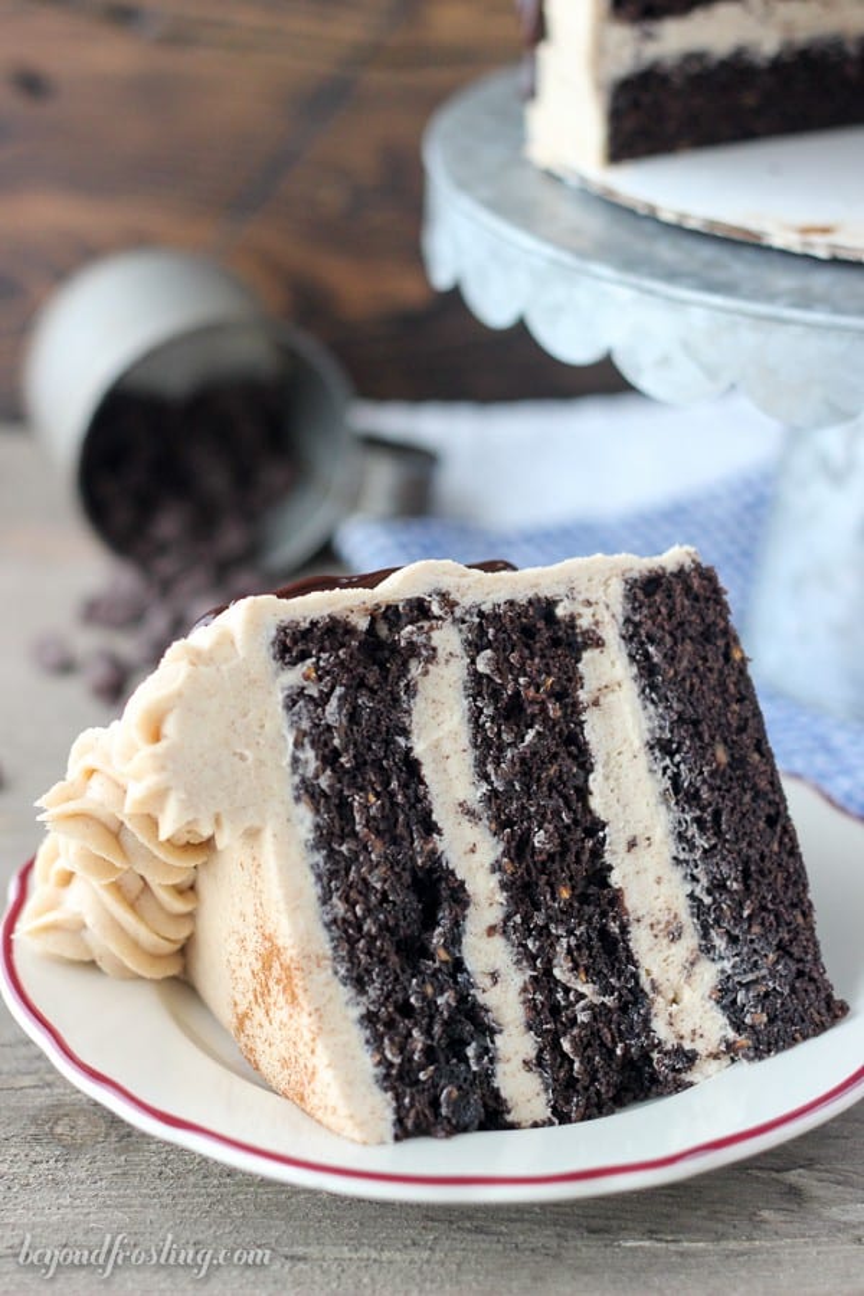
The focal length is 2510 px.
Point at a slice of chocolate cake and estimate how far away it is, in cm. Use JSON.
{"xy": [454, 843], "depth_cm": 39.0}
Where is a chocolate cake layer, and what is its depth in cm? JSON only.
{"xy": [386, 867], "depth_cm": 38.4}
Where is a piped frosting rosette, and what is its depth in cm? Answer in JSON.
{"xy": [118, 850], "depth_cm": 40.0}
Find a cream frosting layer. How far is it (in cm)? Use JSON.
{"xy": [473, 869], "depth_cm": 39.1}
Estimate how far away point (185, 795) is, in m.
0.37
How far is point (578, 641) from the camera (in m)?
0.40
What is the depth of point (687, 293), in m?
0.45
